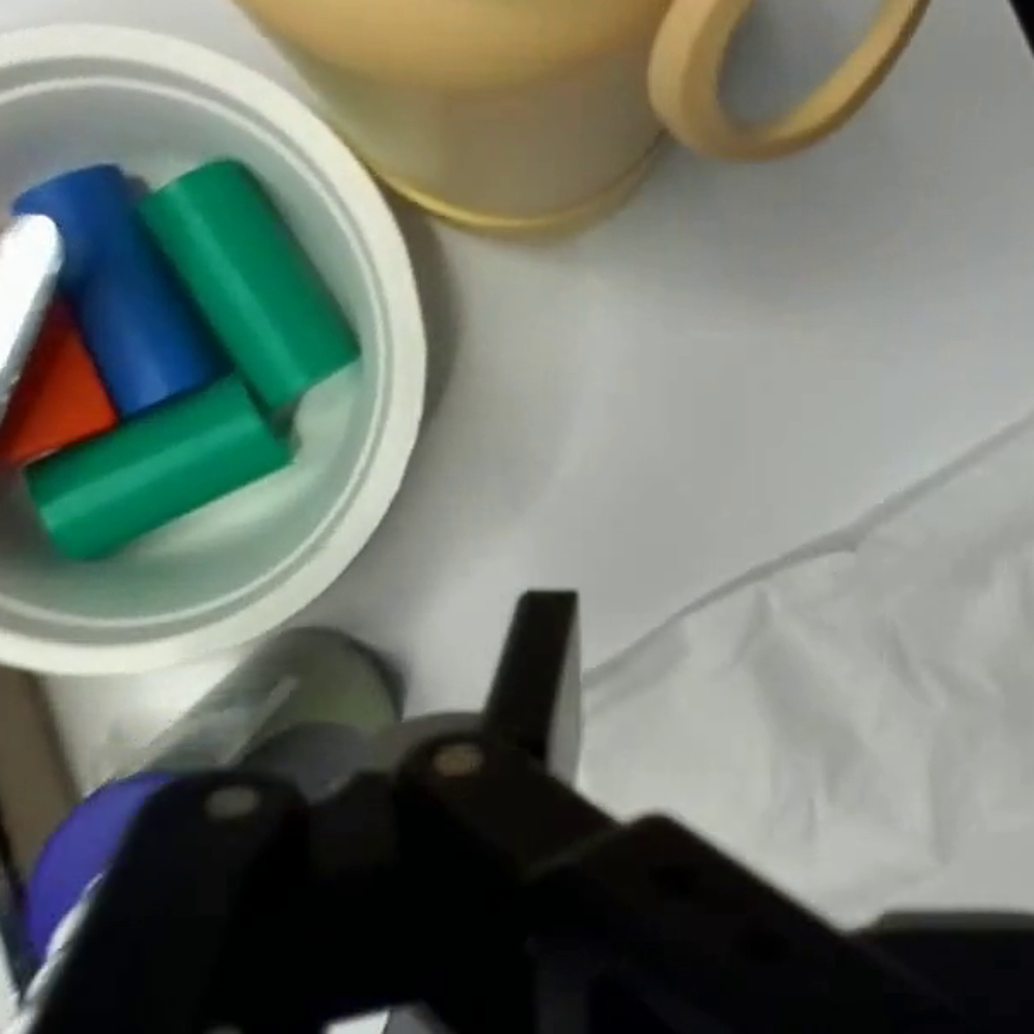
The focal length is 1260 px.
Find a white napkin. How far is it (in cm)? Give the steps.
Position in the image: (849, 714)
Edges: (832, 537), (995, 828)
Size in the image = √((995 − 832)² + (828 − 537)²) = 334 px
Actual size ≈ 10.6 cm
Distance from the camera = focal length × actual size ÷ size in the image = 1260 × 10.6 ÷ 334 = 40.0 cm
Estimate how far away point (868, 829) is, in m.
0.390
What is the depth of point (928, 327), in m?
0.376
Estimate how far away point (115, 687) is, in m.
0.368
